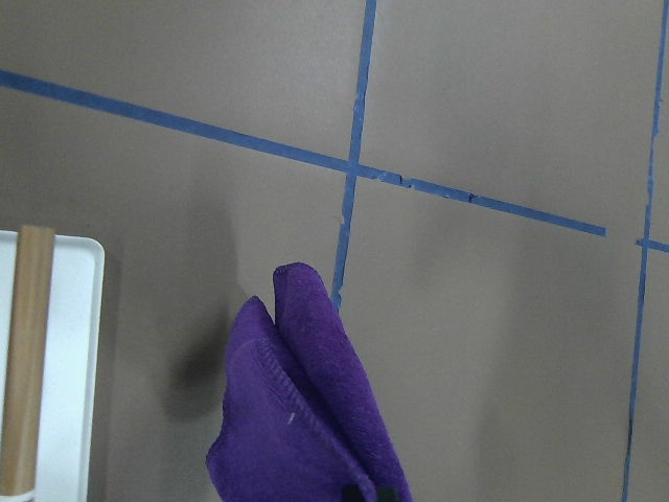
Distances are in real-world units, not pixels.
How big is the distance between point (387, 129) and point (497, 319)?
0.215 meters

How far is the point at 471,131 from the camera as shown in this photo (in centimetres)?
46.9

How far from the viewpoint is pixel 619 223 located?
55.9 cm

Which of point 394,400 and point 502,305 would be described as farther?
point 502,305

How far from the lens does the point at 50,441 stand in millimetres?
315

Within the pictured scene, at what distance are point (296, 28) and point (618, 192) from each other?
0.410 metres

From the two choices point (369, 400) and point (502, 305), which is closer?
point (369, 400)

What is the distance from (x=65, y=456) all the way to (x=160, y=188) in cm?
19.0

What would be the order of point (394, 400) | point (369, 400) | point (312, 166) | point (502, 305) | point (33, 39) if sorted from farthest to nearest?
point (502, 305) → point (394, 400) → point (312, 166) → point (33, 39) → point (369, 400)

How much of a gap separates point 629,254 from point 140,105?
54.1cm

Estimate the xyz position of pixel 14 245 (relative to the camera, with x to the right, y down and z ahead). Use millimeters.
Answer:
(-204, -6, 308)

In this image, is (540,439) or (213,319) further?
(540,439)

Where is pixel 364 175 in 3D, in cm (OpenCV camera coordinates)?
(2.5, -6.8, 41.8)

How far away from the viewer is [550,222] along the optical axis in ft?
1.681

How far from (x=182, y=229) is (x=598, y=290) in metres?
0.451

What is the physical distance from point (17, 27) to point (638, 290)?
648 millimetres

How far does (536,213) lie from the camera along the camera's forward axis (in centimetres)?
50.4

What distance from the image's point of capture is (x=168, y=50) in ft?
1.147

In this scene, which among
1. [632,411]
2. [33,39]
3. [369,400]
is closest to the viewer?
[369,400]

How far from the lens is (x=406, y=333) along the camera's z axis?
1.423 ft

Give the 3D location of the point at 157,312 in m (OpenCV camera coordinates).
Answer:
(-0.126, 0.041, 0.345)

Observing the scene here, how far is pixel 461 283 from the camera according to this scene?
1.512 ft

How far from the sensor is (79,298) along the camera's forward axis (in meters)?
0.324
